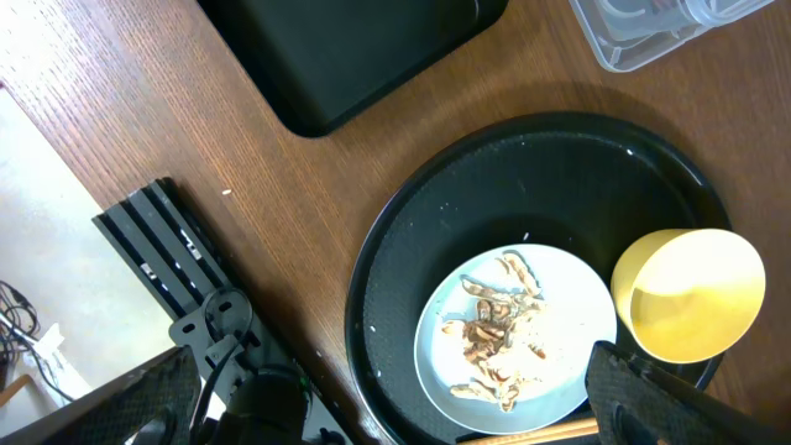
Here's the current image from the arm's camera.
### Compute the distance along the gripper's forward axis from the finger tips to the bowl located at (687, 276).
9.4 inches.

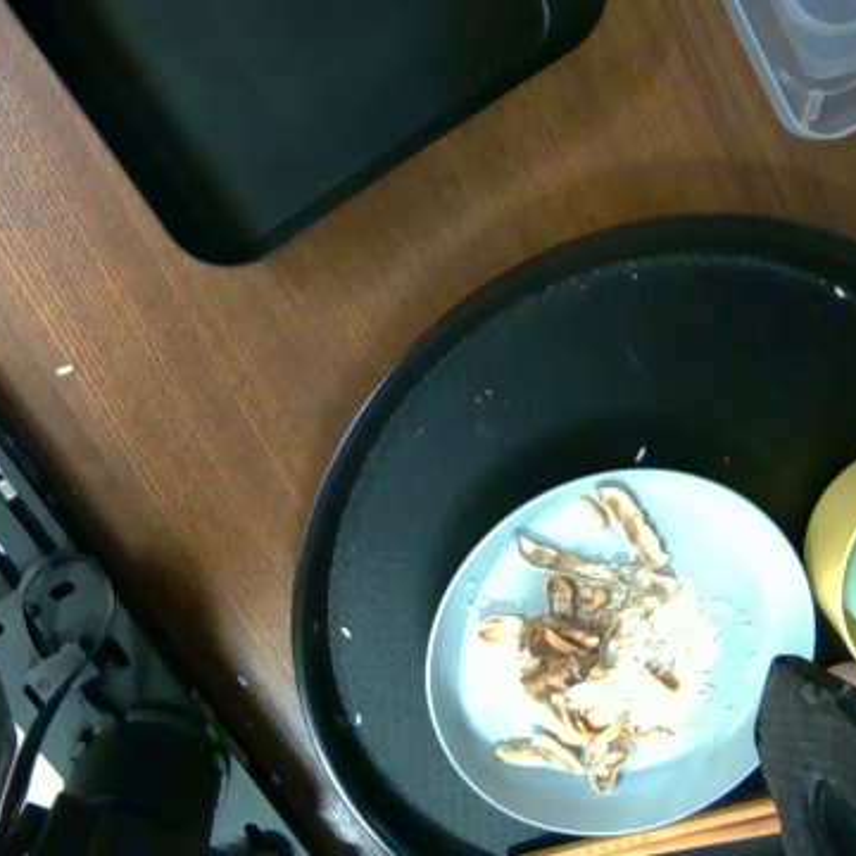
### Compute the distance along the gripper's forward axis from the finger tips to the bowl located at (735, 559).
9.2 inches.

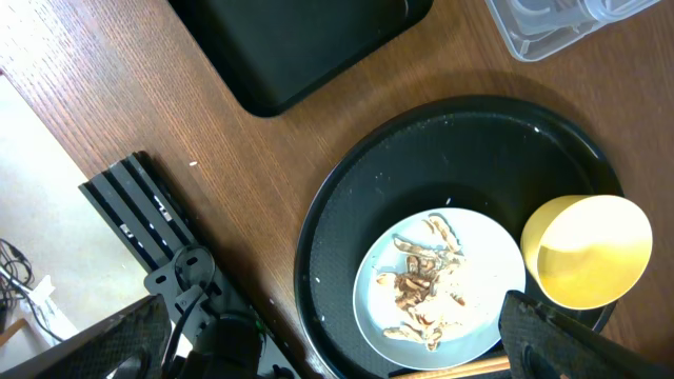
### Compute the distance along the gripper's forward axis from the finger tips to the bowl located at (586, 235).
9.4 inches.

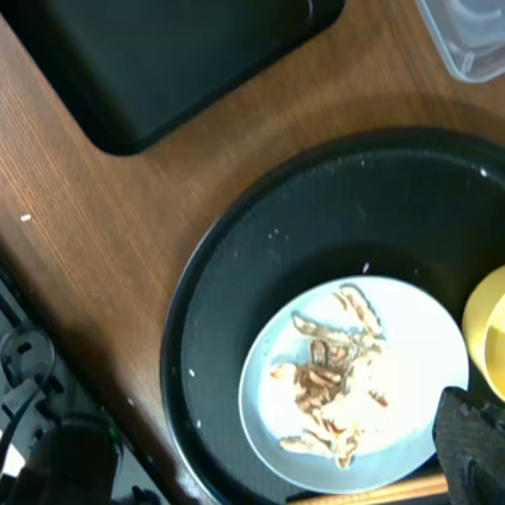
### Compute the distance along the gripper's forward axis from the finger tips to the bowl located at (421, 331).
9.2 inches.

